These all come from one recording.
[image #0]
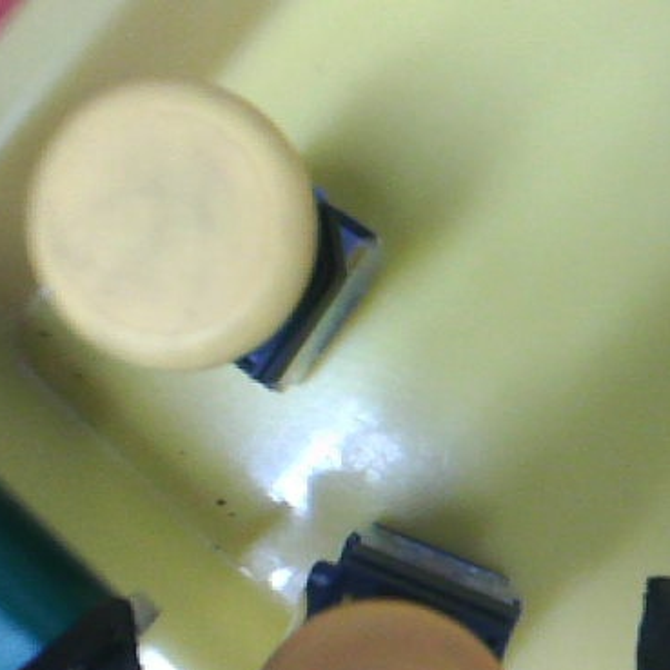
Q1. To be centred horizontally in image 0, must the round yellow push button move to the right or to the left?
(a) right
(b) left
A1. a

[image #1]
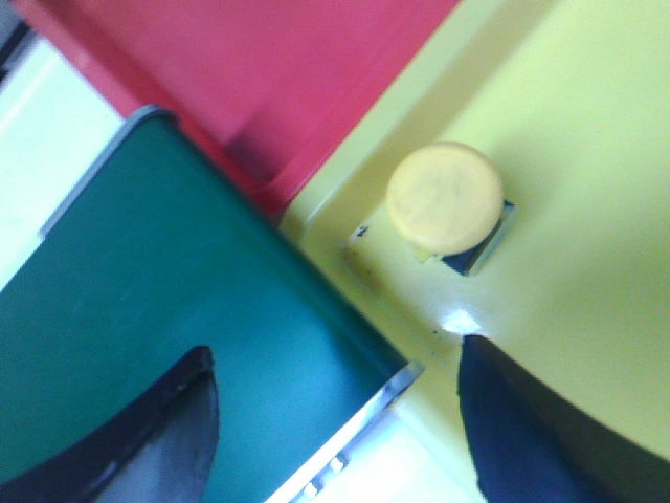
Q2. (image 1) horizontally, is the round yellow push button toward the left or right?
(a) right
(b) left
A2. a

